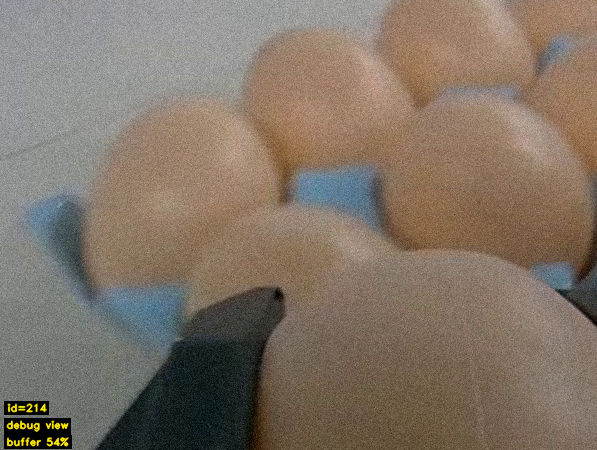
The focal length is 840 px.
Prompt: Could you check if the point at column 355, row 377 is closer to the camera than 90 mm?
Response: Yes

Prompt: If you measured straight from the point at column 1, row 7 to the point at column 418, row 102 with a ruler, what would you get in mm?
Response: 253 mm

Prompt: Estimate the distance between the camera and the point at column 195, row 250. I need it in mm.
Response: 160 mm

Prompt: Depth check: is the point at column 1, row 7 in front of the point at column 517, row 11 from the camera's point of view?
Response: No

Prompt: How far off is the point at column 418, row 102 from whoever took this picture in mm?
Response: 213 mm

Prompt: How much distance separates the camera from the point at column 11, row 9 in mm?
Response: 390 mm

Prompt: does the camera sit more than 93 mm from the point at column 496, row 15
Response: Yes

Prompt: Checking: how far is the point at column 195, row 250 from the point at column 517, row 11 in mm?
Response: 131 mm

